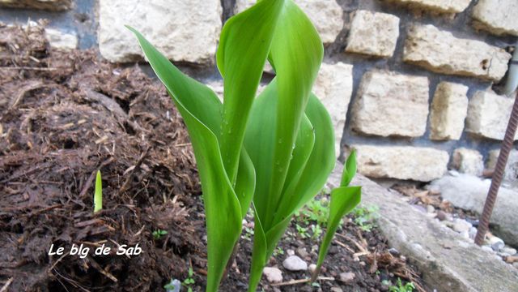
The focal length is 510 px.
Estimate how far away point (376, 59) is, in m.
1.008
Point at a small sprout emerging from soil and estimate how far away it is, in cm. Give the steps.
Location: (338, 209)
Opposite edges: (312, 281), (354, 152)
Size in pixels = sqrt((354 - 312)^2 + (281 - 152)^2) = 136 px
Real size ≈ 12.1 cm
Depth = focal length * real size / size in pixels = 510 * 12.1 / 136 = 45.4 cm
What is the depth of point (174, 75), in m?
0.385
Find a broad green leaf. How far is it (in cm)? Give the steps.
Location: (314, 162)
Opposite edges: (290, 216), (327, 112)
Size in pixels = sqrt((327 - 290)^2 + (216 - 112)^2) = 110 px
Real size ≈ 9.5 cm
Depth = focal length * real size / size in pixels = 510 * 9.5 / 110 = 44.0 cm
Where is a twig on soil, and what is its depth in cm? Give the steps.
Location: (302, 281)
Opposite edges: (269, 285), (333, 277)
Size in pixels = sqrt((333 - 269)^2 + (285 - 277)^2) = 64 px
Real size ≈ 6.7 cm
Depth = focal length * real size / size in pixels = 510 * 6.7 / 64 = 53.4 cm
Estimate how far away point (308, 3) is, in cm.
89.4
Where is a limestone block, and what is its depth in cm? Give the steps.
Location: (453, 53)
Opposite edges: (405, 42), (507, 67)
Size in pixels = sqrt((507 - 405)^2 + (67 - 42)^2) = 105 px
Real size ≈ 21.3 cm
Depth = focal length * real size / size in pixels = 510 * 21.3 / 105 = 103.5 cm
